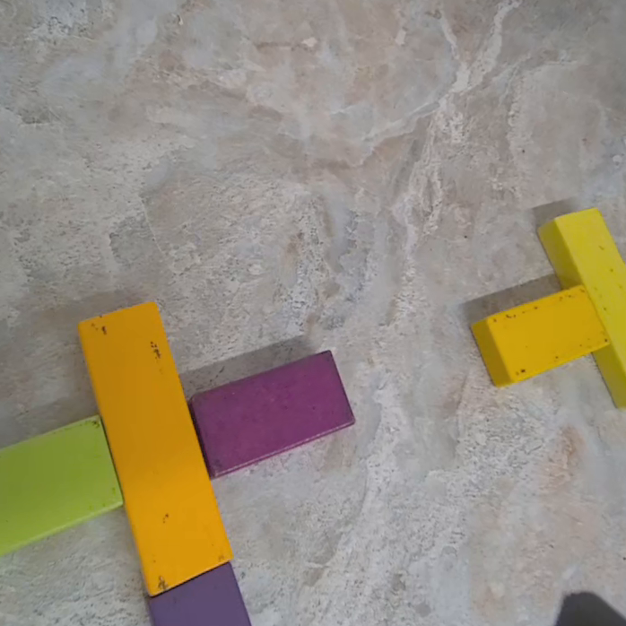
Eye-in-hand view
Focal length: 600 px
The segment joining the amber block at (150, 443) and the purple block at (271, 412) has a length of 44 millimetres.
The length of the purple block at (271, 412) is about 58 millimetres.
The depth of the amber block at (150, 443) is 205 millimetres.
